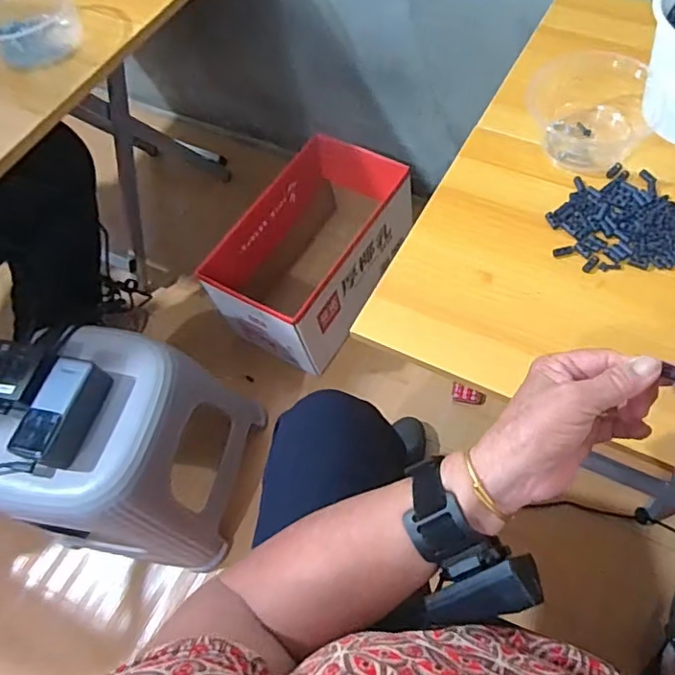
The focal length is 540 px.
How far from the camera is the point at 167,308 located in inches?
45.51

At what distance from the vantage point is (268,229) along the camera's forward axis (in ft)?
3.366

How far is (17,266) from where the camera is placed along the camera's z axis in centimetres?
90.8

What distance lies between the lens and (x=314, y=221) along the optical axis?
1174mm

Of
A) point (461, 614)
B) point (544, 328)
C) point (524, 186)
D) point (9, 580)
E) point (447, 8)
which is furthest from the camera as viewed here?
point (9, 580)

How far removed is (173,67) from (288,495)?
3.676 ft

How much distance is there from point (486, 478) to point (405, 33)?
815 mm

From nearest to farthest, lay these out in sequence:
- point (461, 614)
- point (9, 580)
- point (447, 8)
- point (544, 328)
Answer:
point (461, 614)
point (544, 328)
point (447, 8)
point (9, 580)

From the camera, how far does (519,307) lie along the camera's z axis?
1.588 ft

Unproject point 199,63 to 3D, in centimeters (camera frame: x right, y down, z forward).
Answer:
(-27.8, -57.9, 123.7)

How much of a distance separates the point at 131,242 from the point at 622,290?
0.916 m

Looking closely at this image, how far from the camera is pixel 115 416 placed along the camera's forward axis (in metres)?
0.711

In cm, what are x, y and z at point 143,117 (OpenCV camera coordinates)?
(-47.2, -55.0, 147.8)

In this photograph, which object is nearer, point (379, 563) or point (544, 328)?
point (379, 563)

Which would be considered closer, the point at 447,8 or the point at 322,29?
the point at 447,8

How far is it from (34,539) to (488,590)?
0.884m

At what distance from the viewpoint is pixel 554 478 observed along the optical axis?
29.7 cm

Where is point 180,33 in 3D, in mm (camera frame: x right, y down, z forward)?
(-304, -614, 1186)

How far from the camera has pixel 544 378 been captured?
12.06 inches

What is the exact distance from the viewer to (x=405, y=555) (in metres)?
0.313

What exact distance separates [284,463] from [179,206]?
1000 millimetres

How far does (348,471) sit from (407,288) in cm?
18.8

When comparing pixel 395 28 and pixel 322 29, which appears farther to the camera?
pixel 322 29
